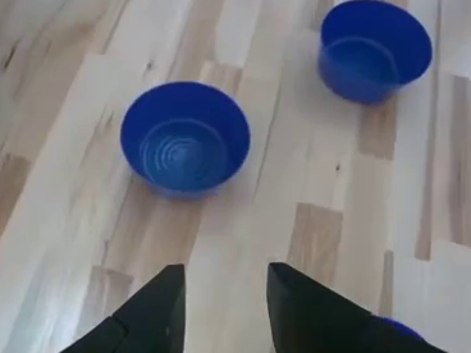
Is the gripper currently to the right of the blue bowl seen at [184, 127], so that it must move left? Yes
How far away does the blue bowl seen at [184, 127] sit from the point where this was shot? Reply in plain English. Looking through the camera, the blue bowl seen at [184, 127] is about 44.4 cm away.
